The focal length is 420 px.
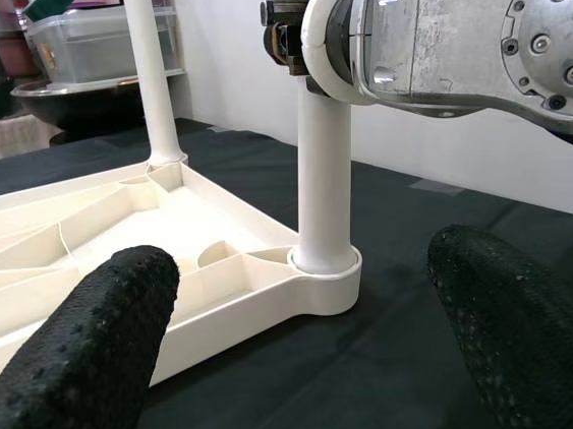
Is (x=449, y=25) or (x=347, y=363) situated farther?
(x=347, y=363)

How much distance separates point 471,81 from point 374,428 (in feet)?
0.577

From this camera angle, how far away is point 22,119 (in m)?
1.008

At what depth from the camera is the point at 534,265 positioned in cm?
7.5

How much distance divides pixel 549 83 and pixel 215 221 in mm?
349

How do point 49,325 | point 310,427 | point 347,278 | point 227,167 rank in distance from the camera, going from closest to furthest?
point 49,325
point 310,427
point 347,278
point 227,167

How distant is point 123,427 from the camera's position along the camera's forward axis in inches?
2.73

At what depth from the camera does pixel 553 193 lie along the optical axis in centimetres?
42.2

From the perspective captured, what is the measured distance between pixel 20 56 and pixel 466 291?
1.199 m

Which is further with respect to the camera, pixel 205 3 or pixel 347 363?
pixel 205 3

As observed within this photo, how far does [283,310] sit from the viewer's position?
0.947 ft

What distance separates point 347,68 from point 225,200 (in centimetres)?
26.2

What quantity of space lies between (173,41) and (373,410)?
0.841 meters

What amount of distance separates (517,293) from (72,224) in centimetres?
42.4

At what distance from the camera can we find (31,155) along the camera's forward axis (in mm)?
740

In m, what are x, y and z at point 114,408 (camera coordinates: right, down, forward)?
(-0.028, 0.032, 0.066)

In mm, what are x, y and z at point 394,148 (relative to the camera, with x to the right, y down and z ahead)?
(141, -85, 541)

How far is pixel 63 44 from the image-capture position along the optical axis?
0.807m

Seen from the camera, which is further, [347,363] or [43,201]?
[43,201]

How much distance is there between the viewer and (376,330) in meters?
0.282

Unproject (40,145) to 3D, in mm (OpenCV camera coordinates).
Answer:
(-627, -175, 1035)

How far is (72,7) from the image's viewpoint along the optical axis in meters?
0.837

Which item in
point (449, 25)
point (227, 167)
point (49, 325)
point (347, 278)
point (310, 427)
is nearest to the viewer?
point (49, 325)
